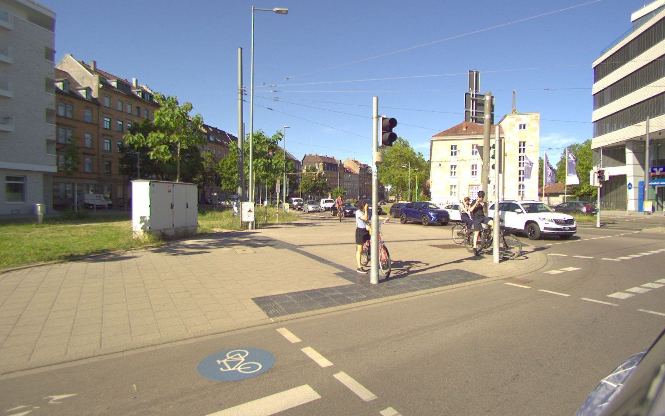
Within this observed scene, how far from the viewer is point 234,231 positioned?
14921mm

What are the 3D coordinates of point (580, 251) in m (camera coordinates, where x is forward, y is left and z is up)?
(11.23, -7.75, -1.31)

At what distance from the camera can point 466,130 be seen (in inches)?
2564

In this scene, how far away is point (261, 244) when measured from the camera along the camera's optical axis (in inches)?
431

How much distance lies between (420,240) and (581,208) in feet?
88.9

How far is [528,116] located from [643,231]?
162 ft

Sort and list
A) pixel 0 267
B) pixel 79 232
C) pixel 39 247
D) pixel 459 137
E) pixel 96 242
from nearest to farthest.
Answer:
pixel 0 267 < pixel 39 247 < pixel 96 242 < pixel 79 232 < pixel 459 137

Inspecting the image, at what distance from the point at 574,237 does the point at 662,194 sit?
38895 mm

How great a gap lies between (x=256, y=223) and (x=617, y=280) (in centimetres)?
1509

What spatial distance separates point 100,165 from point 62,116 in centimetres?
869

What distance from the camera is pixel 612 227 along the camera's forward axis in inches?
745

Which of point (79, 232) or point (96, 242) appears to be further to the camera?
point (79, 232)

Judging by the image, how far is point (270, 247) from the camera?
33.9 feet

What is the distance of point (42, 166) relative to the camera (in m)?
32.4

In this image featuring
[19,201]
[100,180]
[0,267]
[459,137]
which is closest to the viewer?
[0,267]

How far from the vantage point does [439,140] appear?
6508 centimetres

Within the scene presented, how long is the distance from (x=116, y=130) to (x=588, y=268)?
218 feet

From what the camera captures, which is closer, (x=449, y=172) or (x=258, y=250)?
(x=258, y=250)

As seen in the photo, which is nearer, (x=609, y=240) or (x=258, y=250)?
(x=258, y=250)

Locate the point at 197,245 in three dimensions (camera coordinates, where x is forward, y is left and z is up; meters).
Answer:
(10.37, 3.96, -1.06)

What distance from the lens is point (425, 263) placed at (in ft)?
28.8

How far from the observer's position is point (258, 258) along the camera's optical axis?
342 inches

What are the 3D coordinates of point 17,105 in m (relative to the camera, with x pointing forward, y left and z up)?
(30.38, 27.35, 8.52)
